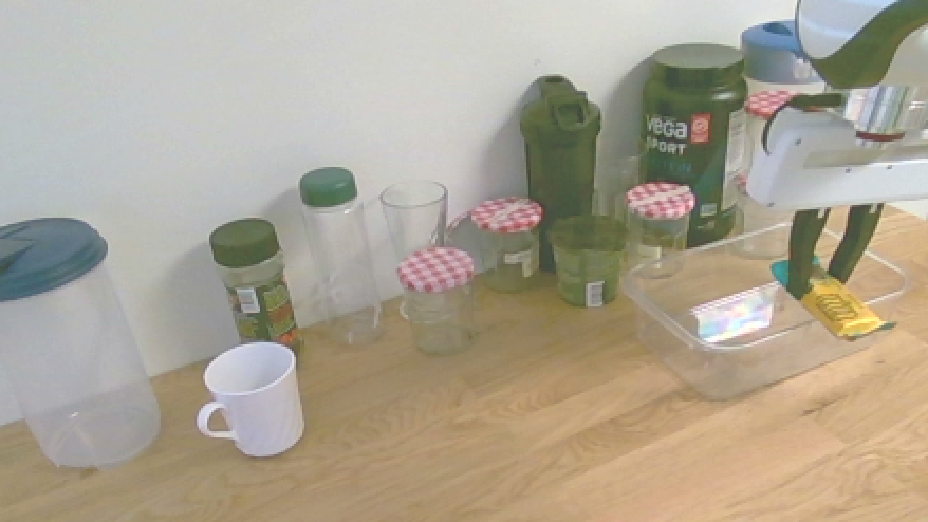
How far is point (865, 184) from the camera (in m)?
0.72
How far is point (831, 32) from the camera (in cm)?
54.2
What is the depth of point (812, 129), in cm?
67.3
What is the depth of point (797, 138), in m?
0.67
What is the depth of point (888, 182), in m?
0.73
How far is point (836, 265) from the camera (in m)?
0.80
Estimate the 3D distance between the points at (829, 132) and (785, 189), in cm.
5.5
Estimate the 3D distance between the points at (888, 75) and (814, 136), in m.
0.12
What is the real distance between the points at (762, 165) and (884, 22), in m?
0.19
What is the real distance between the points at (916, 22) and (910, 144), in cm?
24.2
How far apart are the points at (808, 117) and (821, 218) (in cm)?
9.8
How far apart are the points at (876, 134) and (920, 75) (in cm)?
12.9
